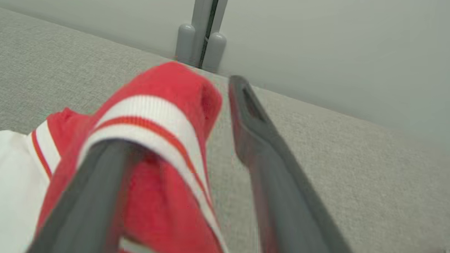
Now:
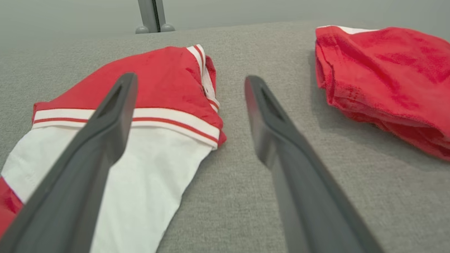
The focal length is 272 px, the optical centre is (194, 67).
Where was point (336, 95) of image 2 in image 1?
out of view
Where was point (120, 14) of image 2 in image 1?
[170, 0]
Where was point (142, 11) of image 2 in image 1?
[197, 6]
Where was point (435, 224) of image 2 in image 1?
out of view
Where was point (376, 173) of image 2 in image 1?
out of view
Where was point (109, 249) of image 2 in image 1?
out of view
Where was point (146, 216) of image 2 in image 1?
out of view
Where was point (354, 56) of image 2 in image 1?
out of view
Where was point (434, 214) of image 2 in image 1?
out of view
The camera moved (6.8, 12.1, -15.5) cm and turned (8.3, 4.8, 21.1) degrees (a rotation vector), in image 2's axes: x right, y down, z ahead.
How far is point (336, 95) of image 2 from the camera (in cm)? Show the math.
Same point in image 1: out of view, so can't triangulate
Depth by eye: about 22.3 cm
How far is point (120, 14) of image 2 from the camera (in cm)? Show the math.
Same point in image 1: (170, 0)
Lens distortion: small
Corrected for the turn = (170, 0) rotated by (-8.3, -4.8, -21.1) degrees = (133, 56)
Disparity in y = 56 - 14 = 42 px
Pixels from centre = 56 - 67 = -11 px
Depth = (focal length * move down - pixels from centre * move ahead) / disparity = (272 * 12.1 - (-11) * (-15.5)) / 42 = (3291.2 - 170.5) / 42 = 3120.7 / 42 = 74.3 cm
